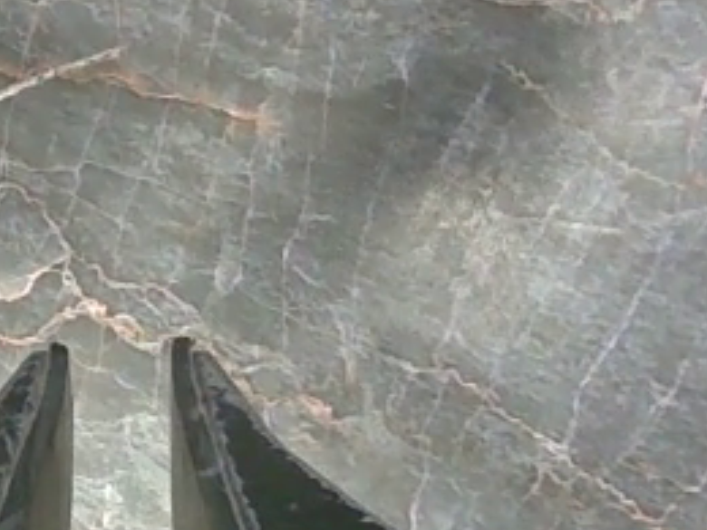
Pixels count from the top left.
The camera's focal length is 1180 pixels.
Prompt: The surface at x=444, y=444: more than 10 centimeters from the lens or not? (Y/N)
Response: Y

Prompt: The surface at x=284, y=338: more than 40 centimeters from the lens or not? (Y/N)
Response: N

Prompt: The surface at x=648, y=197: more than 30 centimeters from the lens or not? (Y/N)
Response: N

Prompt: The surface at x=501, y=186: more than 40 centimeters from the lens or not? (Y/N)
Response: N

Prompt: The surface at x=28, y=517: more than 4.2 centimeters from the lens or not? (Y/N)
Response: Y

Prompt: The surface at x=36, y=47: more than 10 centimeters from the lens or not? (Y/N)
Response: Y

